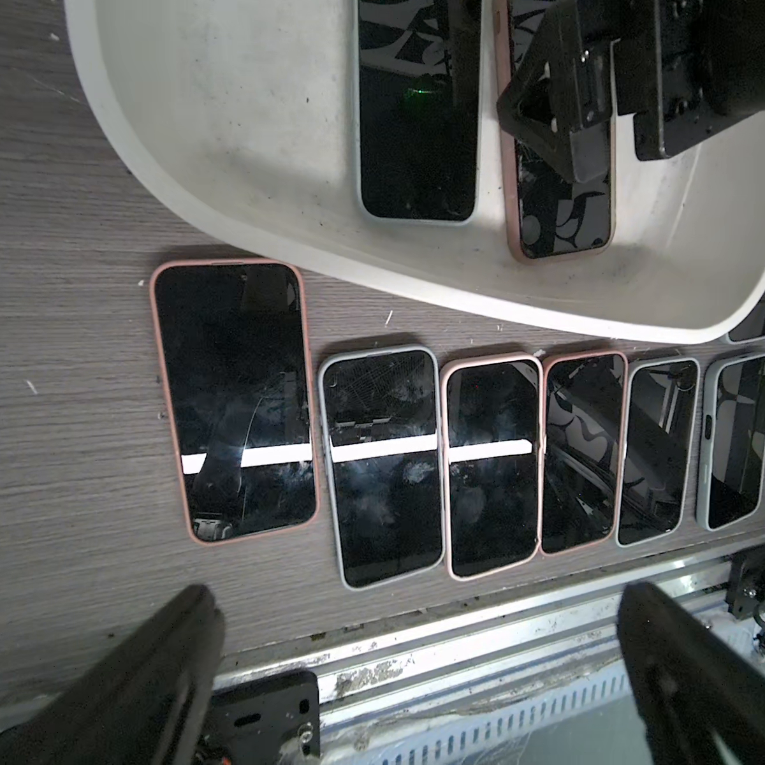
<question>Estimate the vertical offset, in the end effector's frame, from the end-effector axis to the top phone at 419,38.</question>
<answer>The up/down offset of the top phone at 419,38 from the tool axis, in the end effector's frame, is 13.4 cm up.</answer>
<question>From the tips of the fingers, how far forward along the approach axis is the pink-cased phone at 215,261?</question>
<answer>Looks like 15.8 cm.</answer>
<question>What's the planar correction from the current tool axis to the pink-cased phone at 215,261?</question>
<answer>It's 9.8 cm to the left and 3.6 cm up.</answer>
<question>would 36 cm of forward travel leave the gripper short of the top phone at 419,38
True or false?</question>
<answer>false</answer>
